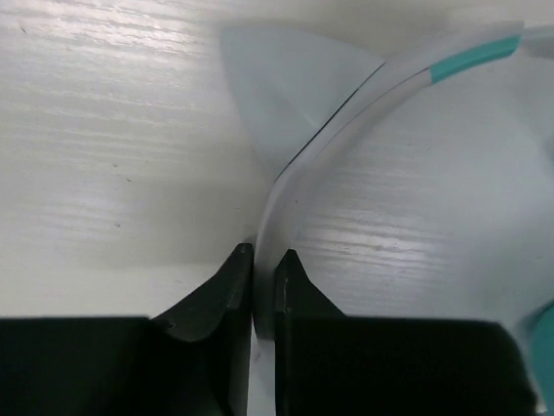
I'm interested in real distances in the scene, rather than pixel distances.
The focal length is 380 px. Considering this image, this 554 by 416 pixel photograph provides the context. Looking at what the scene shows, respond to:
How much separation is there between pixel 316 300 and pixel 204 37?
0.088m

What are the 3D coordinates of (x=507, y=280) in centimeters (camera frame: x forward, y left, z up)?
(16.9, -10.4, -3.3)

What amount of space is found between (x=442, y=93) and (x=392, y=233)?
0.056m

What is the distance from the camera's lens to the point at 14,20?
0.115 metres

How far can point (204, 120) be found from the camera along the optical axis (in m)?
0.132

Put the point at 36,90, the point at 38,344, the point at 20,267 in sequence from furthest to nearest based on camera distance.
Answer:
1. the point at 20,267
2. the point at 36,90
3. the point at 38,344

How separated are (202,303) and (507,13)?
13.5 cm

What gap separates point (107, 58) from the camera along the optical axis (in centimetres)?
12.1

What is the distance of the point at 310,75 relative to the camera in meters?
0.129

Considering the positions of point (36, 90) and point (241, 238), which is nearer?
point (36, 90)

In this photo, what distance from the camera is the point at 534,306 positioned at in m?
0.176

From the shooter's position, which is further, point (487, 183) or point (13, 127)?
point (487, 183)

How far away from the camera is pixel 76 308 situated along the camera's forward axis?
15.4 cm

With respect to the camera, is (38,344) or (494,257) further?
(494,257)

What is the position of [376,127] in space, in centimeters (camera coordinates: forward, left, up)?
(13.8, -3.6, 2.9)

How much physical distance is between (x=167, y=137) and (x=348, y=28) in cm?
7.1

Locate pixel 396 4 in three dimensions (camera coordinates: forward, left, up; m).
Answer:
(0.124, -0.039, 0.066)

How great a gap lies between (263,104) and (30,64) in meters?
0.074

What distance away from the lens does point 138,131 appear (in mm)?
131

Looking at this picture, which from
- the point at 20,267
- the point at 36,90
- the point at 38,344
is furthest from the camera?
the point at 20,267

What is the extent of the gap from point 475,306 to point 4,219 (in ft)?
0.644

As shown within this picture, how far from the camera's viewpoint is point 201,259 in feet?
0.495

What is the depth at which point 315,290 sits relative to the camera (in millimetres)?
105
